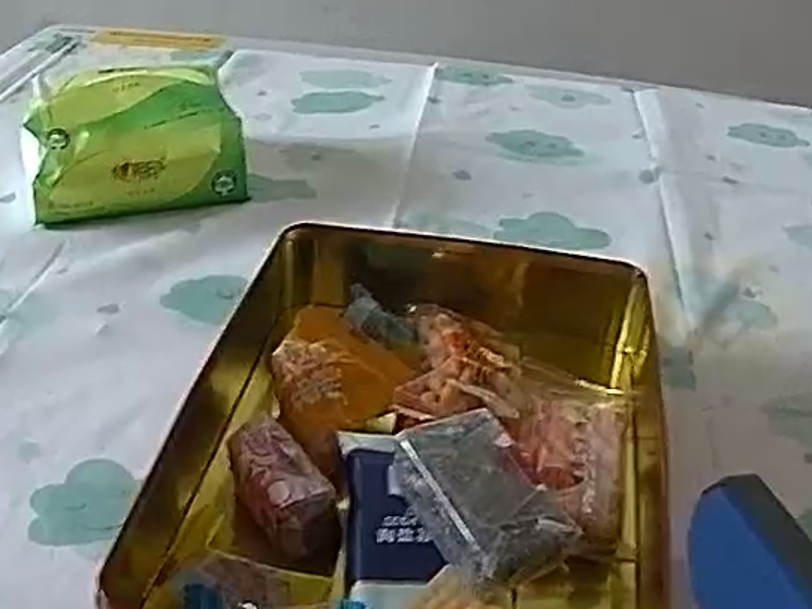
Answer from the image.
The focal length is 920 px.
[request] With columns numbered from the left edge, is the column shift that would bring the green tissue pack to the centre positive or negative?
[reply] positive
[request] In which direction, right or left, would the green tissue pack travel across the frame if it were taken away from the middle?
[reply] left
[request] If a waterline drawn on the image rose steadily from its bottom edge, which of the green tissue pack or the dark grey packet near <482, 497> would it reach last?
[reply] the green tissue pack
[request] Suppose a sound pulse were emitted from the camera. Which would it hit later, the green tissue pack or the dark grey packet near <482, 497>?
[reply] the green tissue pack
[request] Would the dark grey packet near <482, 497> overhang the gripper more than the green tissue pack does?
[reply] no
